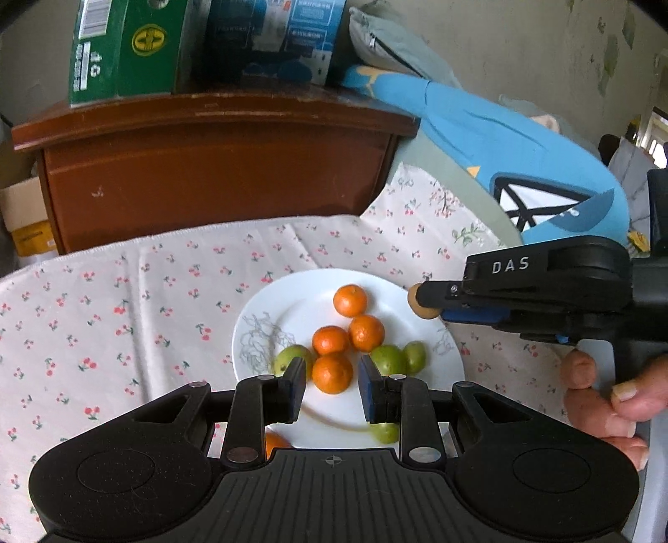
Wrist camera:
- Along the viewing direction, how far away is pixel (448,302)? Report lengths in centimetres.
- 18 cm
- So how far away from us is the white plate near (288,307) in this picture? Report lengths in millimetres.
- 284 mm
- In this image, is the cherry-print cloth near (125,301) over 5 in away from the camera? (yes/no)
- yes
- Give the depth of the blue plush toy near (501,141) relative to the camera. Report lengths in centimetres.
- 28 cm
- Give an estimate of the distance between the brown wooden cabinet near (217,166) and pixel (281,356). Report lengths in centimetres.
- 22 cm
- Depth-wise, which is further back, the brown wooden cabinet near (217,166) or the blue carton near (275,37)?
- the blue carton
